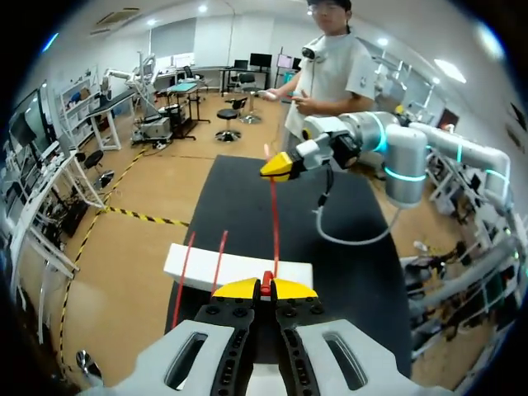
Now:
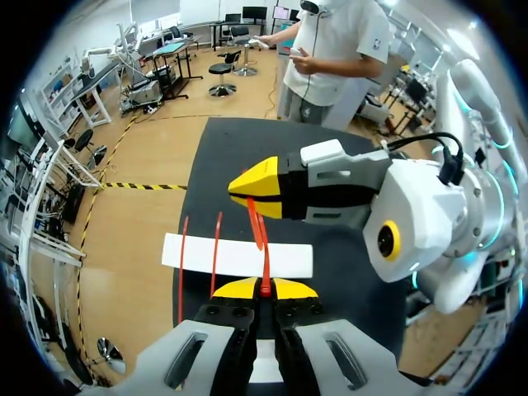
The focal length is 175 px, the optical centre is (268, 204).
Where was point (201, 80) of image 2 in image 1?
[209, 124]
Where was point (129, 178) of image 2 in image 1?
[132, 207]
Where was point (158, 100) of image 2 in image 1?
[168, 137]
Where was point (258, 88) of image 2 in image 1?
[262, 136]
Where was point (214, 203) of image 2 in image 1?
[219, 225]
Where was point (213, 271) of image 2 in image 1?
[214, 281]
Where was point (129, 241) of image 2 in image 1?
[125, 267]
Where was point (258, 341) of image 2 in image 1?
[254, 363]
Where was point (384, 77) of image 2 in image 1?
hidden
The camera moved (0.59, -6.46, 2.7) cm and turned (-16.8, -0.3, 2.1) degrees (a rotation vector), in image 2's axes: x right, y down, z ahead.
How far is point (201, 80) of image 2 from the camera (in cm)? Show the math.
In image 1: (209, 124)
Lens distortion: too large to triangulate
Depth by eye ≈ 201.6 cm
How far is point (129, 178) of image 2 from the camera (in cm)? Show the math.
In image 1: (132, 207)
Lens distortion: too large to triangulate
Depth by eye ≈ 125.6 cm
